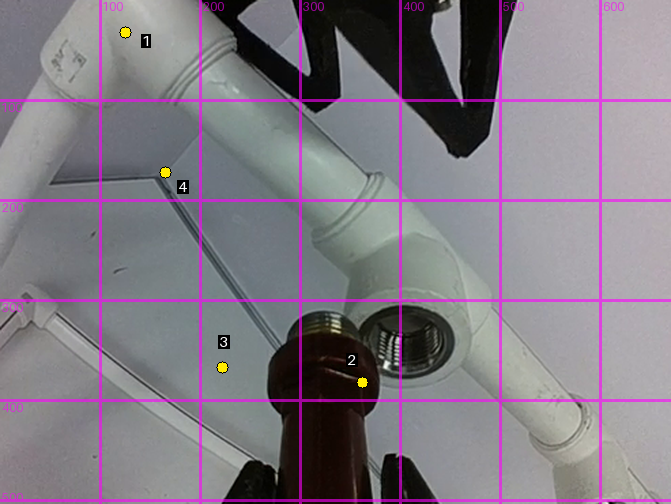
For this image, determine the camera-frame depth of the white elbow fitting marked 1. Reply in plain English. The white elbow fitting marked 1 sits about 120 mm away.
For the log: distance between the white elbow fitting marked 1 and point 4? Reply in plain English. Looks like 727 mm.
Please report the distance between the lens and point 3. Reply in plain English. It's 616 mm away.
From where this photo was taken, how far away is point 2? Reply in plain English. Its depth is about 110 mm.
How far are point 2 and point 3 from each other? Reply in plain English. roughly 546 mm
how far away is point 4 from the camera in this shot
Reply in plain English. It's about 800 mm away.
